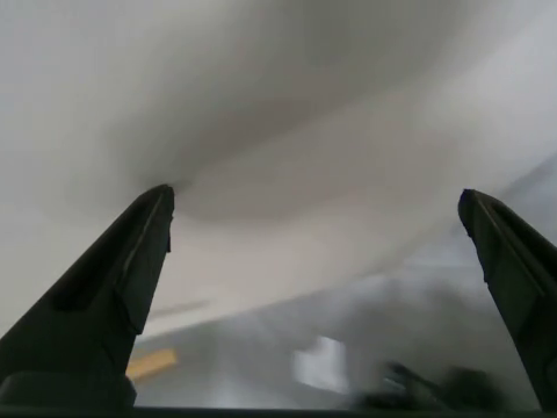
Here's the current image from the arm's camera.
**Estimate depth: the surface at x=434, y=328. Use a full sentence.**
The estimated depth of the surface at x=434, y=328 from the camera is 0.673 meters.

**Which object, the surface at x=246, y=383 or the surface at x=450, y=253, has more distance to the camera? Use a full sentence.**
Looking at the surface at x=246, y=383 and the surface at x=450, y=253, the one further back is the surface at x=246, y=383.

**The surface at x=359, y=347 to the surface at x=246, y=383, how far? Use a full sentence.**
The vector from the surface at x=359, y=347 to the surface at x=246, y=383 has a length of 0.333 meters.

